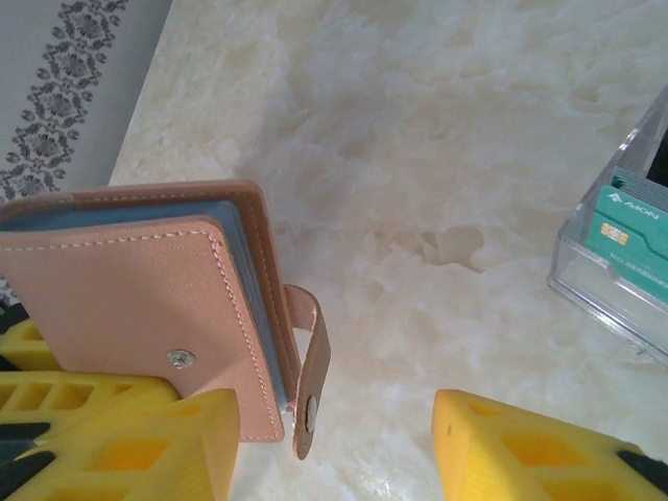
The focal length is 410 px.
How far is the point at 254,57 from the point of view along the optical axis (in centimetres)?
42.5

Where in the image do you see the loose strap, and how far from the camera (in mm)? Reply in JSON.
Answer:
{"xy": [311, 365], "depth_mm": 154}

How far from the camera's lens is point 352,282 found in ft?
0.945

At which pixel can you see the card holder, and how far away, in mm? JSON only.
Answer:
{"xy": [137, 283], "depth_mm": 112}

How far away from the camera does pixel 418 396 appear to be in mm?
241

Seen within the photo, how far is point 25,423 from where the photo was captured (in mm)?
124

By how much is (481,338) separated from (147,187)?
0.187 meters

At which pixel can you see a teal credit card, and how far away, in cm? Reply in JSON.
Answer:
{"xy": [626, 235], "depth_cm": 16.6}

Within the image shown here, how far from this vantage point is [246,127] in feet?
1.327

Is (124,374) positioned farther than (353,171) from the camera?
No

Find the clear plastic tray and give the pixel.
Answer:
(599,283)

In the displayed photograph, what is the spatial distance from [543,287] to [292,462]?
199 mm

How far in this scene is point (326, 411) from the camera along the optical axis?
0.276m

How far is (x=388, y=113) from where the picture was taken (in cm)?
30.2

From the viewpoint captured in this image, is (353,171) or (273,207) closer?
(353,171)

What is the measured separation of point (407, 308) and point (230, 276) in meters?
0.167

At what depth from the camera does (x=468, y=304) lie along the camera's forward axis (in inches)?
9.29

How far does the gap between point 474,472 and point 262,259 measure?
0.079m

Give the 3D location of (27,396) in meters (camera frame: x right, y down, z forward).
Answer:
(-0.100, 0.046, 0.132)

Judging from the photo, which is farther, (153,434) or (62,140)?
(62,140)

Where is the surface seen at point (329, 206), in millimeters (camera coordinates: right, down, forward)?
(-4, -38, 317)
